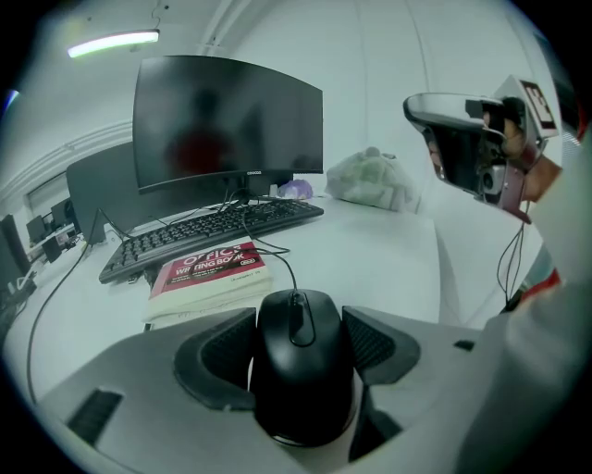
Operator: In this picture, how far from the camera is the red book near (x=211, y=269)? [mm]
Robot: 147 millimetres
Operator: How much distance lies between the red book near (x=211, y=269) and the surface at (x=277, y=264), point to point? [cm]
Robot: 8.4 centimetres
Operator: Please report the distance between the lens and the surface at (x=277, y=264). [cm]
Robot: 18.4 centimetres
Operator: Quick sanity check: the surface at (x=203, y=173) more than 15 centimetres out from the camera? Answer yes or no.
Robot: Yes
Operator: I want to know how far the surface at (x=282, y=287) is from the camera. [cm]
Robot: 14.7 centimetres
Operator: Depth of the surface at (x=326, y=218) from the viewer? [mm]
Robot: 364 millimetres
